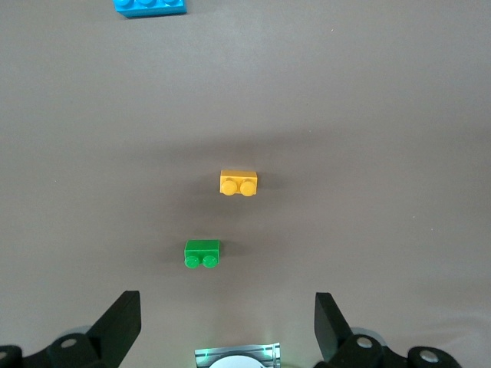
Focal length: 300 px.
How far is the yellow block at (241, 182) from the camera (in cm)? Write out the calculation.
Actual size ≈ 6.0 cm
Opposite edges: (220, 182), (256, 183)
Size in pixels = √((256 - 220)² + (183 - 182)²) = 36 px
Depth = focal length × actual size / size in pixels = 300 × 6.0 / 36 = 50.0 cm
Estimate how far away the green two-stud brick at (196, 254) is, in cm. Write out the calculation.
Actual size ≈ 6.3 cm
Opposite edges: (184, 254), (219, 254)
Size in pixels = 219 - 184 = 35 px
Depth = focal length × actual size / size in pixels = 300 × 6.3 / 35 = 54.0 cm
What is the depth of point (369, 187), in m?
0.56
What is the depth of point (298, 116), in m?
0.51
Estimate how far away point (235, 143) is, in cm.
52.1
